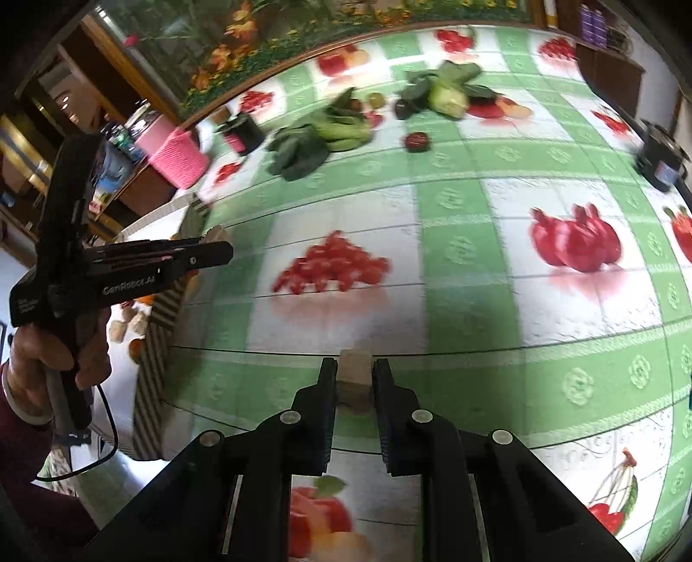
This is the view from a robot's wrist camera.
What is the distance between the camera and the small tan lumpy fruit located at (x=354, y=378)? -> 10.6cm.
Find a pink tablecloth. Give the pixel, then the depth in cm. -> I can't answer that: there isn't a pink tablecloth in the photo.
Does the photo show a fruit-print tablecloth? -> Yes.
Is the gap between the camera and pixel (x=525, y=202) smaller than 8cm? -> No.
